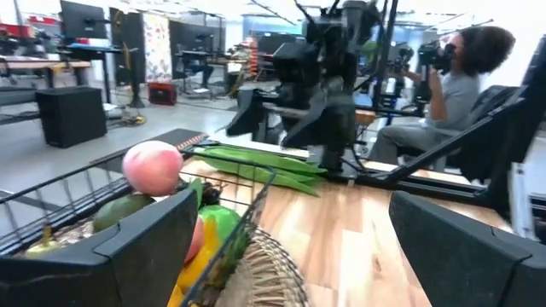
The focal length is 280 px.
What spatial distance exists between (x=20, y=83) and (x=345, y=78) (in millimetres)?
4192

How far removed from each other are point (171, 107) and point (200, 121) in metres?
1.01

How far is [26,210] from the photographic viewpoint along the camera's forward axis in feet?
5.81

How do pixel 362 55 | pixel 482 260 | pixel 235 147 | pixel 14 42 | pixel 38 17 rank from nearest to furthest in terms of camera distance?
pixel 482 260 < pixel 362 55 < pixel 235 147 < pixel 14 42 < pixel 38 17

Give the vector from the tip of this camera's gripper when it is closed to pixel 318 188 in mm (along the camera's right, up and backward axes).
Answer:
(91, -57, -525)

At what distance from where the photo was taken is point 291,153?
2.547 ft

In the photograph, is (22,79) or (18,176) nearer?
(18,176)

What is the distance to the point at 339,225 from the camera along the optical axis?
0.50 meters

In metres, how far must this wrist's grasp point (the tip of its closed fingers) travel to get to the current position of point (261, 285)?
0.29

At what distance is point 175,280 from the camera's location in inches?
3.47

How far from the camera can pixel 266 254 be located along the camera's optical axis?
40.5 cm

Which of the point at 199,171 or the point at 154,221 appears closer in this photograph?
the point at 154,221

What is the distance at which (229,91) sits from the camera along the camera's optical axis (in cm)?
540.0

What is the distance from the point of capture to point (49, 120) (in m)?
2.70

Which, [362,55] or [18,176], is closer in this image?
[362,55]

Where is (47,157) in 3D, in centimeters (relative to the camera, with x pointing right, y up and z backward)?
(-210.3, -1.5, -252.7)

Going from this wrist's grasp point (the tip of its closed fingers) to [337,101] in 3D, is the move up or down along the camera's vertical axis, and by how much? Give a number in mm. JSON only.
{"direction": "up", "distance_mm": 92}

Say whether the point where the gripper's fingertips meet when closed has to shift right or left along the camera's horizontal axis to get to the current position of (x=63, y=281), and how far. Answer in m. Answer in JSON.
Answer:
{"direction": "left", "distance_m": 0.046}

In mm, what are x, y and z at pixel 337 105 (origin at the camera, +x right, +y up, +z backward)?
(83, 67, -367)

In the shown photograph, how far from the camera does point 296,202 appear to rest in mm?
567

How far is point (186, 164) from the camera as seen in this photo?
0.70 meters

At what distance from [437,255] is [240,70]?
5.50 metres

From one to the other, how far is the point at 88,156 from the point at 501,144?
3054mm

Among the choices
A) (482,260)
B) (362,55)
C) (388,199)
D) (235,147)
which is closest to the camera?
(482,260)

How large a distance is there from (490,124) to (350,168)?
0.30m

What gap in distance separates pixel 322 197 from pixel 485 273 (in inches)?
21.20

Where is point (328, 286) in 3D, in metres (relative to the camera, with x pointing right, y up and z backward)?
(0.072, -0.174, -0.366)
